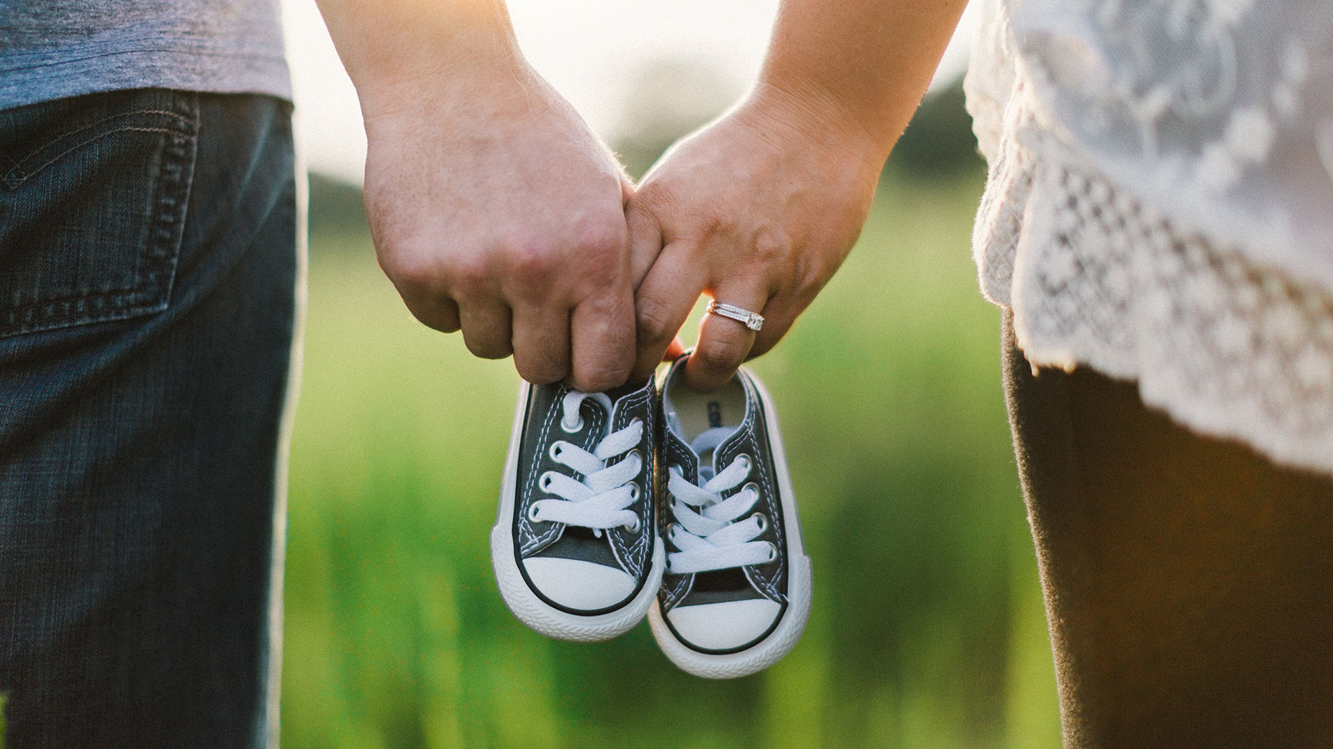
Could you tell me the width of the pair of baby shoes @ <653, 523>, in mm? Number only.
120
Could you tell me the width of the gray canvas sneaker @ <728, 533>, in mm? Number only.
49
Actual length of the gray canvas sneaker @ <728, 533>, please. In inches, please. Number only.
4.7
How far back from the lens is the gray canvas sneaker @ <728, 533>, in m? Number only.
0.319
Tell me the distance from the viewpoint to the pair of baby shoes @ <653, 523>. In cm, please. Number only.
31.5
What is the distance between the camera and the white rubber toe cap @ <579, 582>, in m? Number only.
0.285
